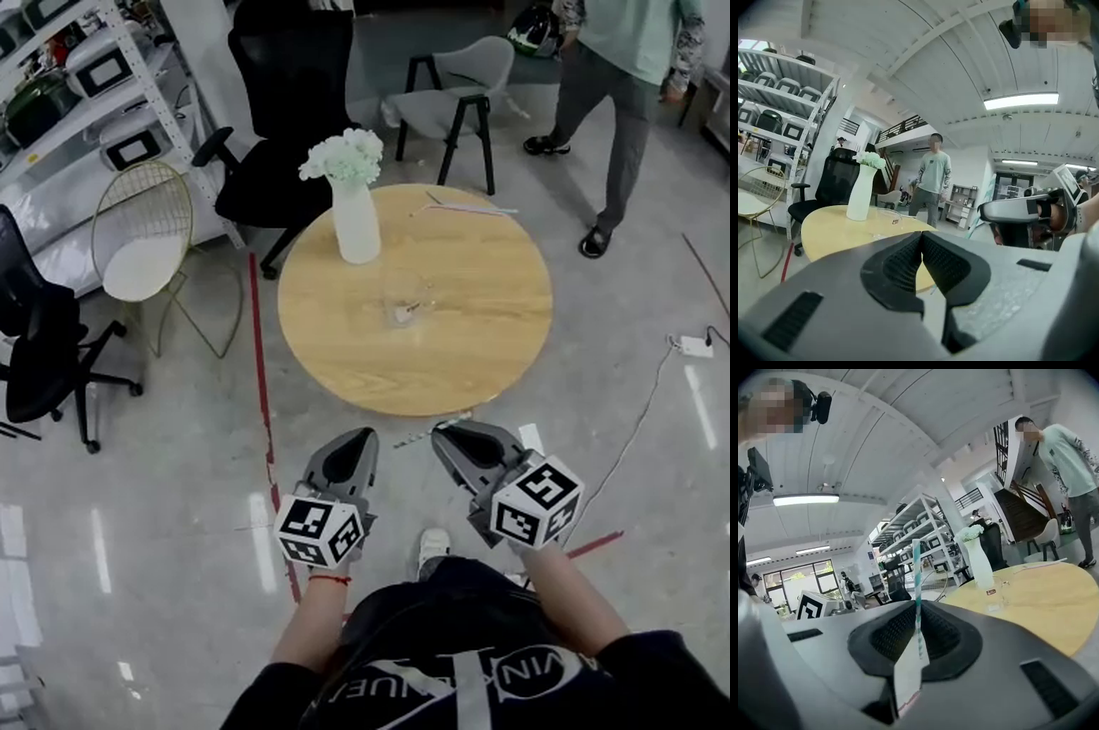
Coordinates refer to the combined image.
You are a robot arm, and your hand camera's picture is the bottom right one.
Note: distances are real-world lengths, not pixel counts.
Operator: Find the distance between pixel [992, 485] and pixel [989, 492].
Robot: Close to 14.8 ft.
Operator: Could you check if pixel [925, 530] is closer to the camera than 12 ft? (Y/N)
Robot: Y
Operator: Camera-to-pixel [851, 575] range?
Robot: 15.1 ft or so.
